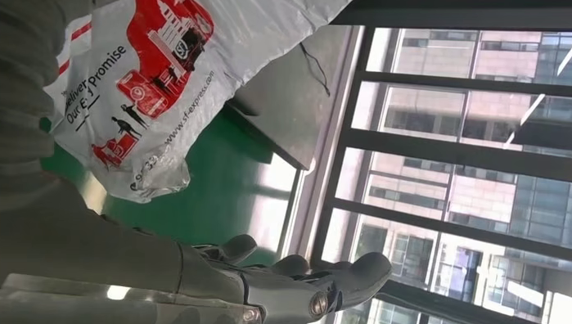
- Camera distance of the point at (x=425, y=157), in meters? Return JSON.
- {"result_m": 3.22}
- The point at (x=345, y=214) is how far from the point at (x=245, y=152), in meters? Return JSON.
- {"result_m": 2.77}
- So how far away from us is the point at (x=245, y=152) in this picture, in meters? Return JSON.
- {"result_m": 0.66}
